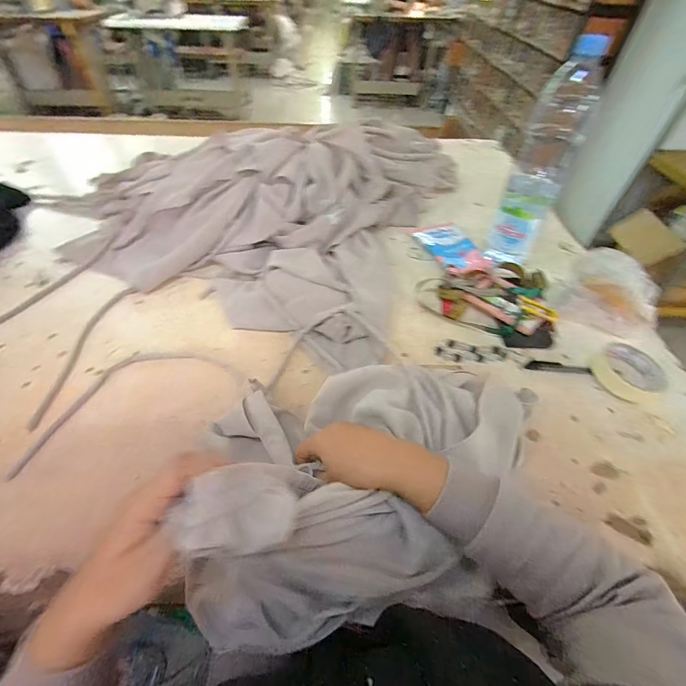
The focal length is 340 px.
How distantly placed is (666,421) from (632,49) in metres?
1.987

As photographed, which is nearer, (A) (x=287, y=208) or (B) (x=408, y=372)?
(B) (x=408, y=372)

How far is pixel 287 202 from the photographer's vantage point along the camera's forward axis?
25.79 inches

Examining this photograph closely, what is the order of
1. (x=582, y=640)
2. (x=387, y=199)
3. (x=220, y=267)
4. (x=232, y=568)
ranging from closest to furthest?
(x=582, y=640)
(x=232, y=568)
(x=220, y=267)
(x=387, y=199)

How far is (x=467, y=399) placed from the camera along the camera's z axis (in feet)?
1.414

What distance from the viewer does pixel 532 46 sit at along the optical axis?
209.1 cm

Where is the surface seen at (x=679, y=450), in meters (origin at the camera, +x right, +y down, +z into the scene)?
(0.417, 0.133, 0.427)

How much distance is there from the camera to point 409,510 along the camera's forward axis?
0.321 meters

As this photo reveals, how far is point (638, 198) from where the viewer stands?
4.956 feet

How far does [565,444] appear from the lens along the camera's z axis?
43.9 centimetres

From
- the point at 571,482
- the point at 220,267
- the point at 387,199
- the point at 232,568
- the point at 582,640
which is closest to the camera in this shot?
the point at 582,640

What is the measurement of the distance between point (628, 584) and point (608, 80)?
2.269m

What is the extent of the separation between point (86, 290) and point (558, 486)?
76.3cm

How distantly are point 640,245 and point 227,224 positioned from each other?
170.3cm

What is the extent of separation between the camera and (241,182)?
666 millimetres

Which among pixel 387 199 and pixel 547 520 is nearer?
pixel 547 520

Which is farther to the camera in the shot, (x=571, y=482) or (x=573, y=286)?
(x=573, y=286)

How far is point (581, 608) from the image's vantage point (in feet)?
0.828

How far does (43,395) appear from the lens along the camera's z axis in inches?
18.46

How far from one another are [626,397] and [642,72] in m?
1.823

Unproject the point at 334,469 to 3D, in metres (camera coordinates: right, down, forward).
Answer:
(-0.008, 0.122, 0.334)

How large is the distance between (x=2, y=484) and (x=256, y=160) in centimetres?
64.3

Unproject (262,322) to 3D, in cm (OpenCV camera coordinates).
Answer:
(-12.7, -3.2, 54.6)
